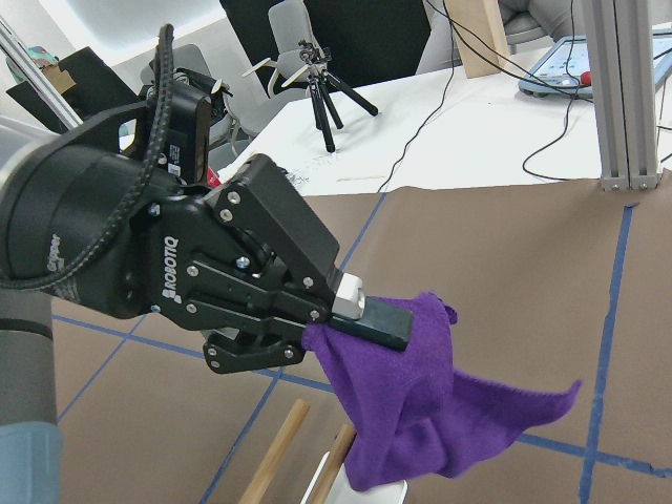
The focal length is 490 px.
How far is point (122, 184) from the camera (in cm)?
21.6
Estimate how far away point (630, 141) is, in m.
0.599
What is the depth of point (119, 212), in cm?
20.8
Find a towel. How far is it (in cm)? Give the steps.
Pixel: (420, 403)
Edges: (420, 294), (476, 464)
Span in pixels = √((476 - 420)² + (464 - 294)²) = 179 px
Actual span ≈ 8.6 cm
Distance = focal length · actual span / span in pixels = 490 · 8.6 / 179 = 23.5 cm
